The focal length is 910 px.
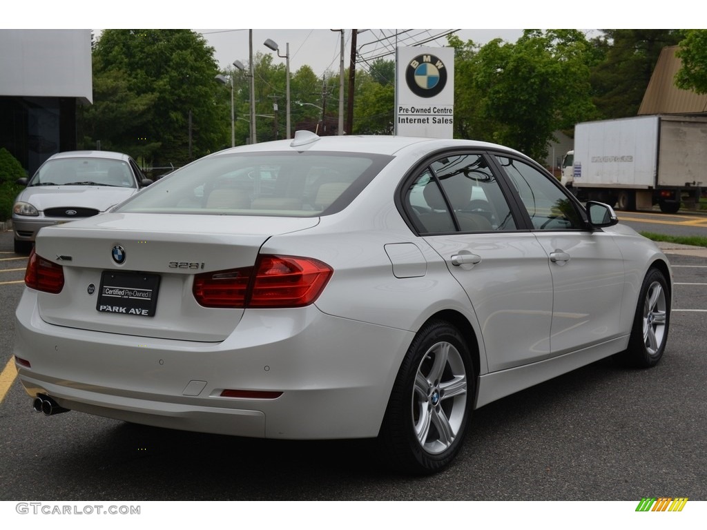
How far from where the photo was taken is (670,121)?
1293 inches

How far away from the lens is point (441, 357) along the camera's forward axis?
13.8 feet

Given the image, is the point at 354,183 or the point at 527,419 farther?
the point at 527,419

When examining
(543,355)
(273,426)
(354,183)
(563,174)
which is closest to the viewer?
(273,426)

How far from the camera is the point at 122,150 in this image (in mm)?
69125

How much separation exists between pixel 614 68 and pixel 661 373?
6057cm

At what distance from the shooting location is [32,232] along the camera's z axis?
45.0 ft

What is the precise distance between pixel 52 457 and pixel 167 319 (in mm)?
1236

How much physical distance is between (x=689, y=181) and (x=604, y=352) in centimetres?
2906

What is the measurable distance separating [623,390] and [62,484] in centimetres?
359

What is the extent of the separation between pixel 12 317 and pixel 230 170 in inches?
186

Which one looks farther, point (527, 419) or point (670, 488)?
point (527, 419)

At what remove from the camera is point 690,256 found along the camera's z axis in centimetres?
1611

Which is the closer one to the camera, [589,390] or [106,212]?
[106,212]

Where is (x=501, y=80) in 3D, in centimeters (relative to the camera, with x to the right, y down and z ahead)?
(938, -1170, 5794)

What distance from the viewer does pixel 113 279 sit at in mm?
3834

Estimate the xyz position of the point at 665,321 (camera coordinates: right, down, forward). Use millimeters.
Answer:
(2298, 415, 6742)

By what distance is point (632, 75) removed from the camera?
61.3 meters

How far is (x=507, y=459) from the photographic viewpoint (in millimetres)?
4441

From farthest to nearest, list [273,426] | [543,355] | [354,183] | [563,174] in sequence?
[563,174] → [543,355] → [354,183] → [273,426]

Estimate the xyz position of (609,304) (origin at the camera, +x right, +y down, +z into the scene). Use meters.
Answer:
(1.63, 0.25, 5.83)

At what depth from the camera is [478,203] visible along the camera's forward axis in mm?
4863

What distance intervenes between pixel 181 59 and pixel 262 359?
238ft
